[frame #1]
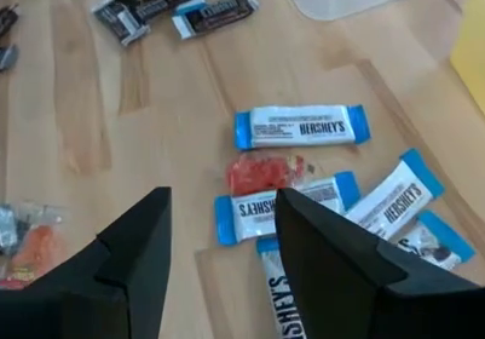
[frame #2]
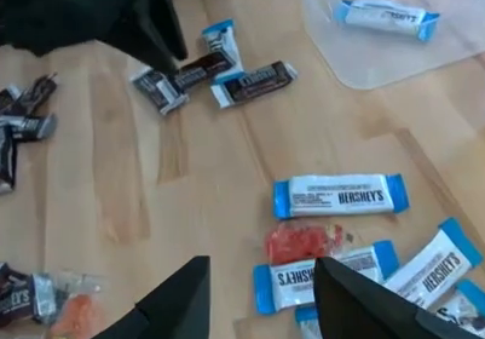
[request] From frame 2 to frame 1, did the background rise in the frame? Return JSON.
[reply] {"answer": "yes"}
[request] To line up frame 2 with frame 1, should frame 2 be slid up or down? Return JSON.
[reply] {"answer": "up"}
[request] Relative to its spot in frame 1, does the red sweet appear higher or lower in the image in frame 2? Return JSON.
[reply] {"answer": "lower"}
